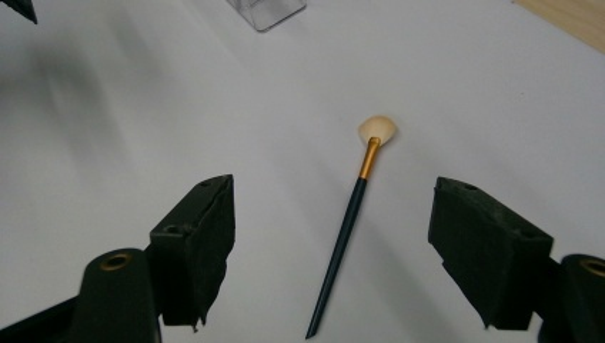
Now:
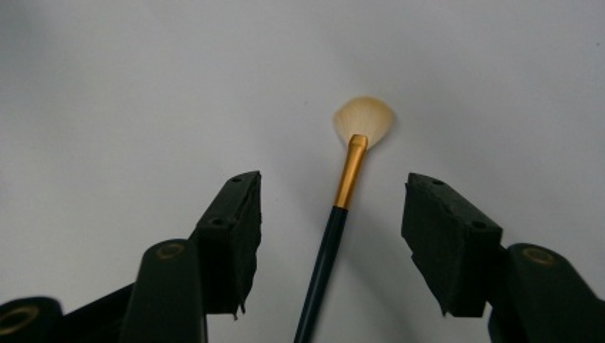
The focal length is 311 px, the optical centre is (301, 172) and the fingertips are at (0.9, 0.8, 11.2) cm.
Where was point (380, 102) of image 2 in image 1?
[388, 118]
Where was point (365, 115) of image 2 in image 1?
[379, 126]
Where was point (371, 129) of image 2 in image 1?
[382, 134]
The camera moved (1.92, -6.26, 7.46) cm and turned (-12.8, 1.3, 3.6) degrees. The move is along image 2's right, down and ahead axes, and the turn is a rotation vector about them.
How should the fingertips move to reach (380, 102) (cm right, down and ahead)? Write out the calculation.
In image 1: (388, 118)
Lens distortion: small
Without the rotation = (388, 118) rotated by (12.8, -1.3, -3.6) degrees = (380, 37)
Parallax in y = 37 − 102 = -65 px
Pixels from centre = 37 − 172 = -135 px
Depth = (focal length × move down − pixels from centre × move ahead) / parallax = (311 × (-6.26) − (-135) × 7.46) / (-65) = (-1946.86 − (-1007.1)) / (-65) = -939.76 / (-65) = 14.5 cm
Right of the camera = (x − centre x) × depth / focal length = (380 − 301) × 14.5 / 311 = 3.7 cm
Down from the camera = (y − centre y) × depth / focal length = (102 − 172) × 14.5 / 311 = -3.3 cm
Offset = (right, down, depth) − fingertips = (3.7, -3.3, 14.5) − (0.9, 0.8, 11.2) = (2.8, -4.1, 3.3) cm
If I closed now, would that point be between the fingertips? no
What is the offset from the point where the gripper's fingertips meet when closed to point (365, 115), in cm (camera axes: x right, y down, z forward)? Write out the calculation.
In image 1: (379, 126)
Lens distortion: small
Without the rotation = (379, 126) rotated by (12.8, -1.3, -3.6) degrees = (371, 47)
Parallax in y = 47 − 115 = -68 px
Pixels from centre = 47 − 172 = -125 px
Depth = (focal length × move down − pixels from centre × move ahead) / parallax = (311 × (-6.26) − (-125) × 7.46) / (-68) = (-1946.86 − (-932.5)) / (-68) = -1014.36 / (-68) = 14.9 cm
Right of the camera = (x − centre x) × depth / focal length = (365 − 301) × 14.9 / 311 = 3.1 cm
Down from the camera = (y − centre y) × depth / focal length = (115 − 172) × 14.9 / 311 = -2.7 cm
Offset = (right, down, depth) − fingertips = (3.1, -2.7, 14.9) − (0.9, 0.8, 11.2) = (2.2, -3.5, 3.7) cm
If I closed now, would that point be between the fingertips? no
